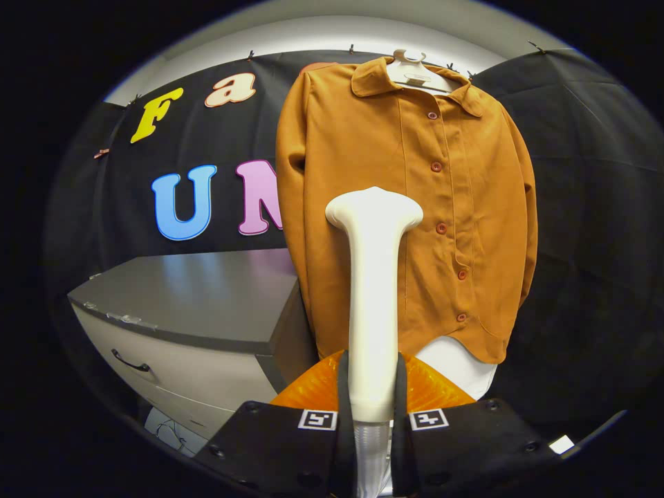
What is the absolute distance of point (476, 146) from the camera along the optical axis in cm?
26.9

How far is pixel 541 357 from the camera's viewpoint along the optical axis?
458mm

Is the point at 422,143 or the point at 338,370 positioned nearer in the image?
the point at 338,370

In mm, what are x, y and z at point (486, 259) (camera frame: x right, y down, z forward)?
(241, 18, 296)

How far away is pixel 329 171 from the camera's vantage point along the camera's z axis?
285 millimetres

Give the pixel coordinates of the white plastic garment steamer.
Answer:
(374,277)

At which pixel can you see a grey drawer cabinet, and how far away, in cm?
(203, 325), 16.4 cm

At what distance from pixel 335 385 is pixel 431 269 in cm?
25.4

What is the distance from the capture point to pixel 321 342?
0.31 metres

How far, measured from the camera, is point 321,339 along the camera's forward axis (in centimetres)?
30.5

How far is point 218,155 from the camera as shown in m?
0.74

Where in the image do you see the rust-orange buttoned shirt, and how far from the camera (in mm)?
(427, 189), 286 mm

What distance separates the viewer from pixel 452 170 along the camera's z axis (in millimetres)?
275

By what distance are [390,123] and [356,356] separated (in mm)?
329

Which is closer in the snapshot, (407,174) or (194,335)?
(194,335)

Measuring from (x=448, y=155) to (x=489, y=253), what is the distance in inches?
7.40

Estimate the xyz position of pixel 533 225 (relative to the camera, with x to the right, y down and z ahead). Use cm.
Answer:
(37.1, -5.7, 29.8)

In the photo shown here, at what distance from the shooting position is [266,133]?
2.510 feet

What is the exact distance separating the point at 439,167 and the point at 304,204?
19.6 centimetres

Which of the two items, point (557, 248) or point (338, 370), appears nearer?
point (338, 370)
